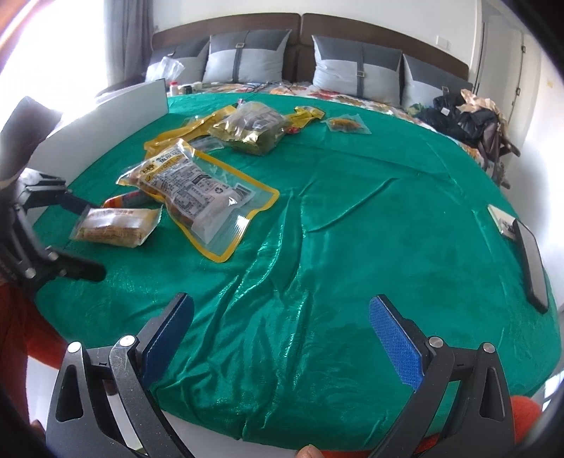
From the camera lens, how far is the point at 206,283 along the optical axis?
143mm

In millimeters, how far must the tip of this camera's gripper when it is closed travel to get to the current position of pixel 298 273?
28

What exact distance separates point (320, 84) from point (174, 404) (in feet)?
4.64

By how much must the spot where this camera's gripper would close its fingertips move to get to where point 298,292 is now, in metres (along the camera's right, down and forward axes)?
(0.012, 0.003, 0.013)

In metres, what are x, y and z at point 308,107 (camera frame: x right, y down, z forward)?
(0.061, -0.263, 0.397)

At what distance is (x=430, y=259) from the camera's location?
6.49 inches

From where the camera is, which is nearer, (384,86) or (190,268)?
(190,268)

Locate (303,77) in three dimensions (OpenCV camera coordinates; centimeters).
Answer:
(16.2, -102.7, 115.4)

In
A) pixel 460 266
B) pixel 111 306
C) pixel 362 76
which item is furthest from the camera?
pixel 362 76

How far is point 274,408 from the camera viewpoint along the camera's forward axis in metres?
0.09

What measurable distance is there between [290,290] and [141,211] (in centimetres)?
13.6

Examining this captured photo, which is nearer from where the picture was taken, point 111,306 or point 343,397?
point 343,397

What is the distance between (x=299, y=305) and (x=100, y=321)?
0.15m

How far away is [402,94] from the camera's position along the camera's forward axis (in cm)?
100.3

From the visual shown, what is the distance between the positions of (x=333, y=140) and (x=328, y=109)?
0.21 metres

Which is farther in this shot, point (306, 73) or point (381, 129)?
point (306, 73)

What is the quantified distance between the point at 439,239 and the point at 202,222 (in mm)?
228

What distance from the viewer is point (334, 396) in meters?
0.10

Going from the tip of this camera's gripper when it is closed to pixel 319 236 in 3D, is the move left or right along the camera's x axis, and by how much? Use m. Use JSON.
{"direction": "right", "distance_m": 0.032}

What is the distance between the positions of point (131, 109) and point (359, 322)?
0.52 m

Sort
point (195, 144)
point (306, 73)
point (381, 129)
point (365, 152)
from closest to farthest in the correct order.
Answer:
point (195, 144) < point (365, 152) < point (381, 129) < point (306, 73)

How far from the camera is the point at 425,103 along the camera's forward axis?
91.7 cm

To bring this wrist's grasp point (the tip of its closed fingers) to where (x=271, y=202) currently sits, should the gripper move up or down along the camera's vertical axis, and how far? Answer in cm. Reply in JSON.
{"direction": "up", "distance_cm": 6.6}

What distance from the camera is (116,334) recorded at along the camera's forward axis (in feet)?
0.35

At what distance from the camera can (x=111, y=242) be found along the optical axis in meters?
0.15

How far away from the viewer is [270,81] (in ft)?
3.60

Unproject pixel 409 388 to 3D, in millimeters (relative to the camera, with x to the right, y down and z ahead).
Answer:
(83, 98, 93)
